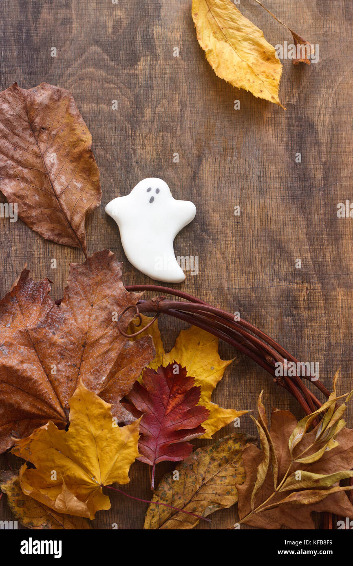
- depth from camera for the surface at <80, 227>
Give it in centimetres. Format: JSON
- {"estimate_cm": 49.6}
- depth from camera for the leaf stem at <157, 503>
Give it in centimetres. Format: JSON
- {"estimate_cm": 46.7}
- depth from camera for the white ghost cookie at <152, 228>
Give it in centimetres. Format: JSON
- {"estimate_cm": 49.5}
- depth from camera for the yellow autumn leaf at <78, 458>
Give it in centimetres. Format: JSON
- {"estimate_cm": 44.4}
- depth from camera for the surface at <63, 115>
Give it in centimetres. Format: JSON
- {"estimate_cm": 49.8}
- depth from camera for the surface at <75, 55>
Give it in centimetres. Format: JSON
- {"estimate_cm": 51.2}
